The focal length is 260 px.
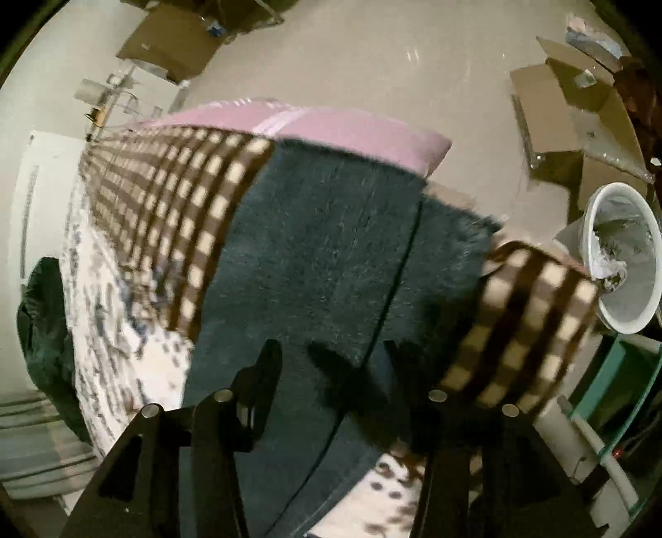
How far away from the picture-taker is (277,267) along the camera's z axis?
0.483 ft

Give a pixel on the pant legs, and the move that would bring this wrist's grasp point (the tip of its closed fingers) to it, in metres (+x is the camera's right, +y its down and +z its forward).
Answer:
(315, 257), offset (-0.010, -0.049, 0.011)

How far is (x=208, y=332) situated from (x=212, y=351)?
0.049 ft

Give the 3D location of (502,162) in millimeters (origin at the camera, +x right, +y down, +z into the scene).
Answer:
(528, -363, 585)

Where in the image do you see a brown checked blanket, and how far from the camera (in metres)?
(174, 182), 0.201 metres

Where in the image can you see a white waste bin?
[625, 257]

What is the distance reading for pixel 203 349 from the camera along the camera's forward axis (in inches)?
6.55

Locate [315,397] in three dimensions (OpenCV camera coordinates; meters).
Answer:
(-0.009, 0.066, 0.133)

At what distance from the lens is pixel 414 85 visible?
2.236 ft

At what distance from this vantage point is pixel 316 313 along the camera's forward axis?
139mm

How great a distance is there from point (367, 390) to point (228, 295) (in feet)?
0.35

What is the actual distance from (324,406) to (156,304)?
19.4 centimetres

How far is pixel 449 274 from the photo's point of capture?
0.12m

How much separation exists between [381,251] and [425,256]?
23mm

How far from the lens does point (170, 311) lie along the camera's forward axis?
0.647 ft

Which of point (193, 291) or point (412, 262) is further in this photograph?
point (193, 291)

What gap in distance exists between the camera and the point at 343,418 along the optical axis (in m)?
0.13

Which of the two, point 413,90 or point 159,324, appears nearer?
point 159,324

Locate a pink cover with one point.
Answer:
(352, 133)

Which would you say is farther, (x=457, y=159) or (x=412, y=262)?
(x=457, y=159)

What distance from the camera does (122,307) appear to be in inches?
9.79
